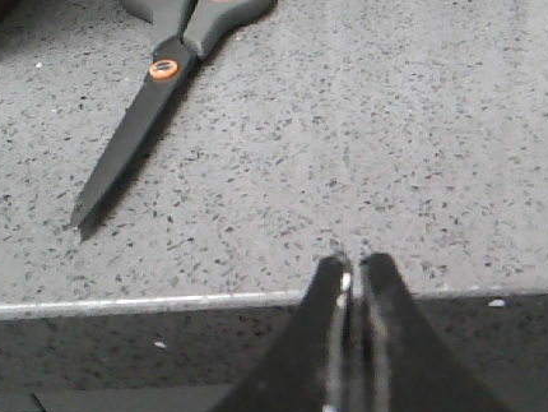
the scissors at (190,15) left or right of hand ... left
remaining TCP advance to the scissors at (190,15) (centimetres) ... 18.8
